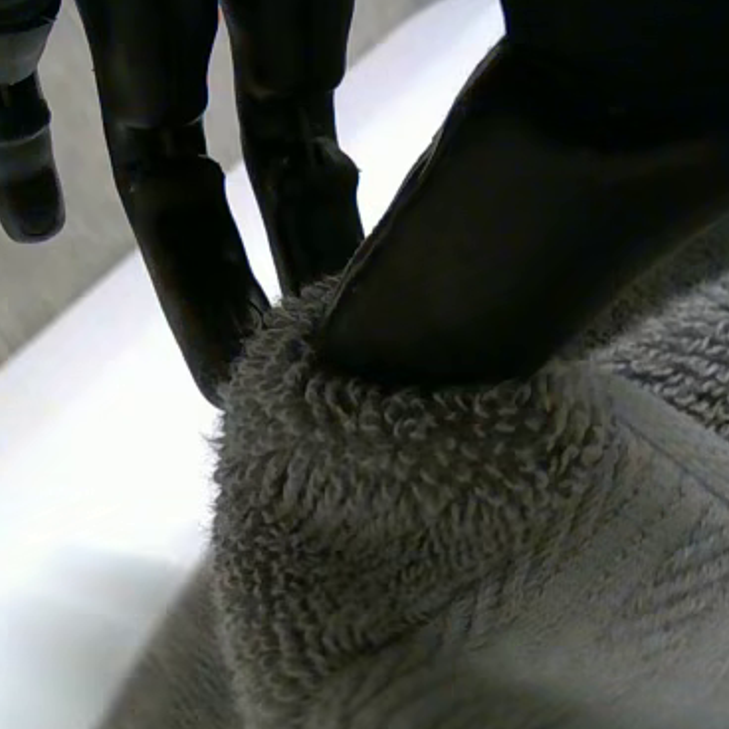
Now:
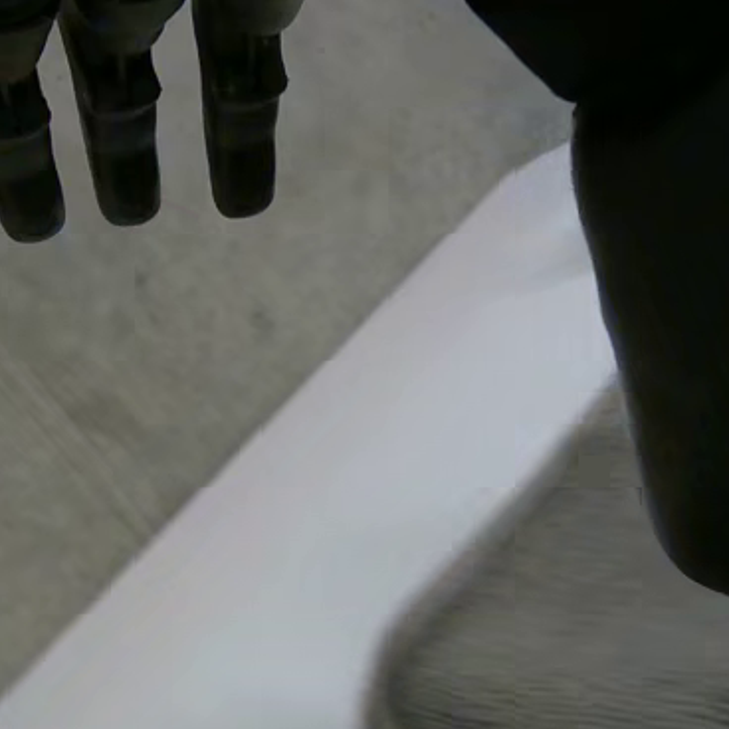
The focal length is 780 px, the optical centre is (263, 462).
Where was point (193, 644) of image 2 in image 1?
[43, 447]
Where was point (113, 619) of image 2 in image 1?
out of view
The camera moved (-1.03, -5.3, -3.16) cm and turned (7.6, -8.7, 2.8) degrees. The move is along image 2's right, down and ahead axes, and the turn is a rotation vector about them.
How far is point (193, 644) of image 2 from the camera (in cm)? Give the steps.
Match in image 1: (43, 447)
Lens distortion: small
Without the rotation = (43, 447) rotated by (-7.6, 8.7, -2.8) degrees = (168, 558)
Shift in y = 558 − 644 = -86 px
Pixels from centre = 558 − 462 = 96 px
Depth = (focal length × move down − pixels from centre × move ahead) / shift = (780 × (-5.3) − 96 × (-3.16)) / (-86) = (-4134 − (-303.36)) / (-86) = -3830.64 / (-86) = 44.5 cm
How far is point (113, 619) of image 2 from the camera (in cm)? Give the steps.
Match in image 1: out of view, so can't triangulate
Estimated depth ≈ 54.5 cm
